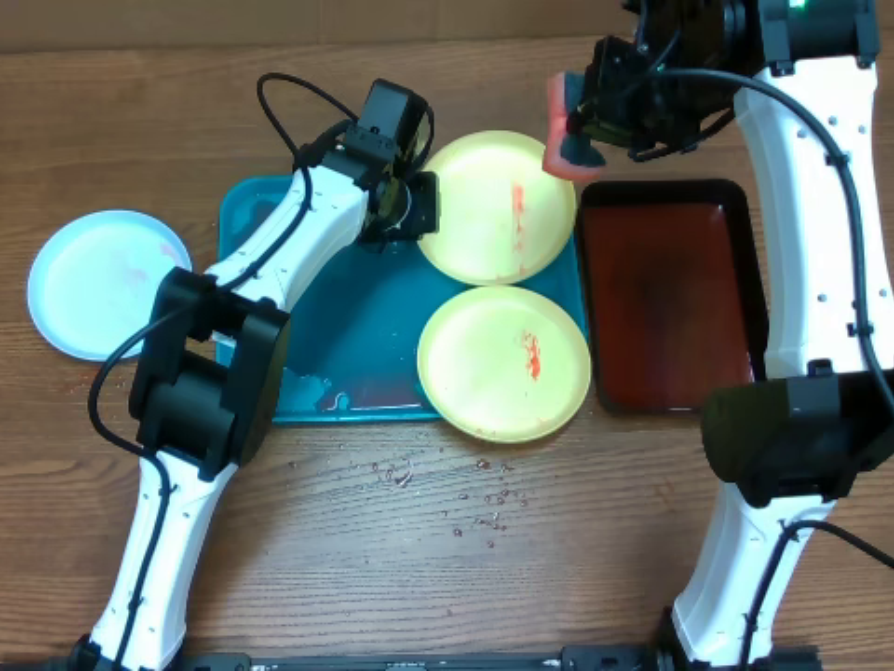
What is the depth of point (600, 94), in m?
0.640
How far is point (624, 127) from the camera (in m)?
0.647
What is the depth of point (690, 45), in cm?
58.8
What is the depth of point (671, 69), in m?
0.601
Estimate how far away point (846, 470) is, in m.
0.525
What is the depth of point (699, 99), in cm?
59.4
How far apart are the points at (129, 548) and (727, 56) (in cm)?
53.1
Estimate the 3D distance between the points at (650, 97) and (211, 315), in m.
0.358
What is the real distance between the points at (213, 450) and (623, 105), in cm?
40.0
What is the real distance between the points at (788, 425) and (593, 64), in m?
0.322
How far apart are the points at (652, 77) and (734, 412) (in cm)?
25.4
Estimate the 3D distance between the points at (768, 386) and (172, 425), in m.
0.382
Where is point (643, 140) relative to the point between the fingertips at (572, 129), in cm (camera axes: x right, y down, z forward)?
3.2, 3.0, -8.7
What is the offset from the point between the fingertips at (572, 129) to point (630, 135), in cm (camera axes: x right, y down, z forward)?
2.0, 2.7, -9.3
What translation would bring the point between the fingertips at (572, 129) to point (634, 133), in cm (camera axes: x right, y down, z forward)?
2.2, 2.6, -9.6
